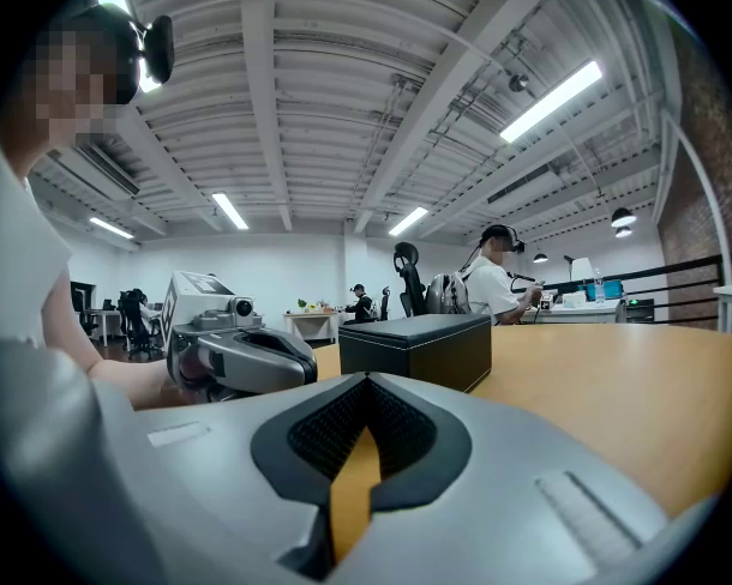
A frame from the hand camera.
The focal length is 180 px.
> Find the depth of the surface at (387,327).
around 0.8 feet
> Tell me how far into the scene the surface at (270,263) sits, measured from the camera.
around 11.4 feet
> Can you tell me whether the box near (418,344) or the surface at (301,195) is closer to the camera?
the box near (418,344)
> Straight-line distance, the box near (418,344) to the surface at (213,241)?
around 15.5 feet
